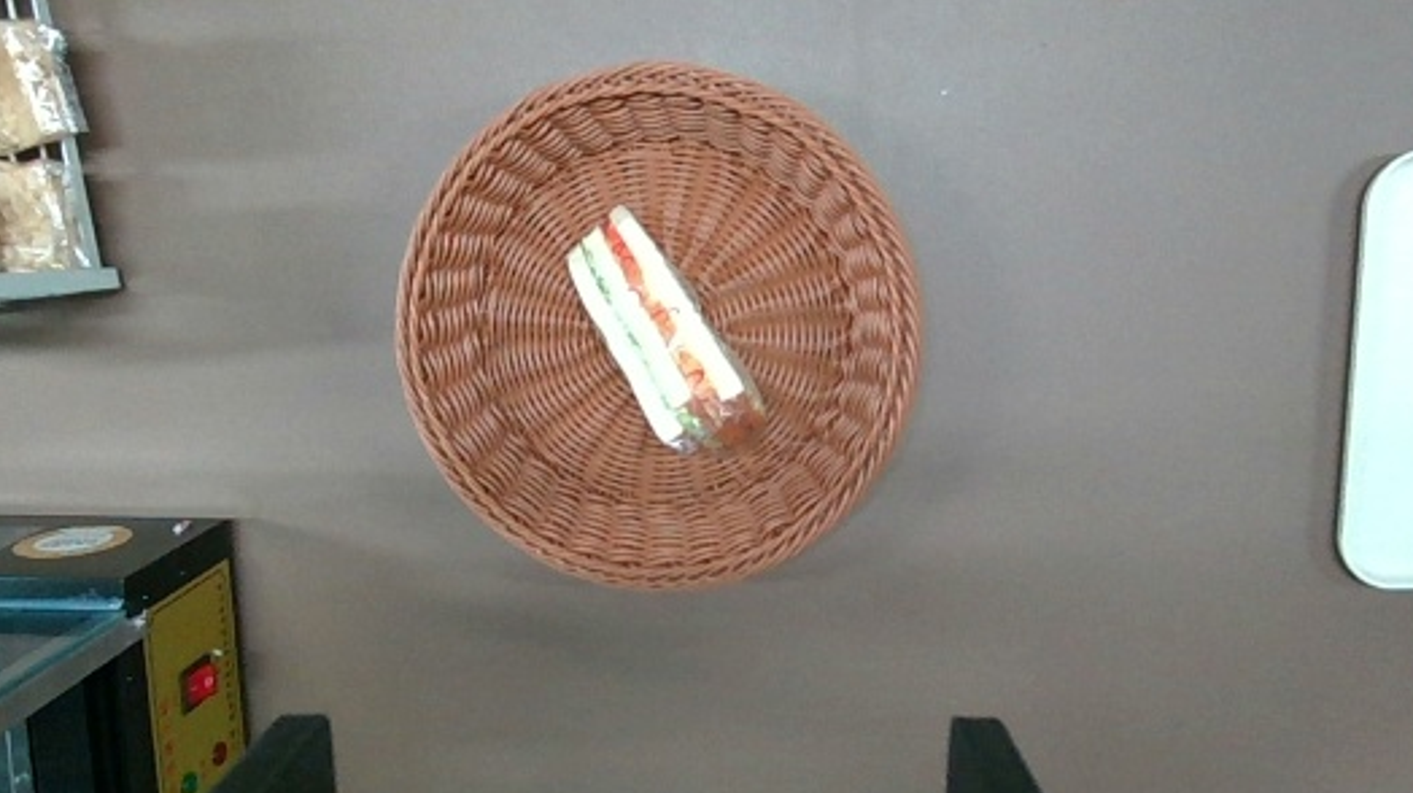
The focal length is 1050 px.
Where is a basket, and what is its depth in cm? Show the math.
Location: (783, 236)
Edge pixels: (397, 326), (918, 326)
Size in pixels = 918 - 397 = 521 px
Real size ≈ 29.1 cm
Depth = focal length * real size / size in pixels = 1050 * 29.1 / 521 = 58.6 cm
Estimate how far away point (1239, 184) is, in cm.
61.1
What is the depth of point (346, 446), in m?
0.655
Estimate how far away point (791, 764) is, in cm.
68.2
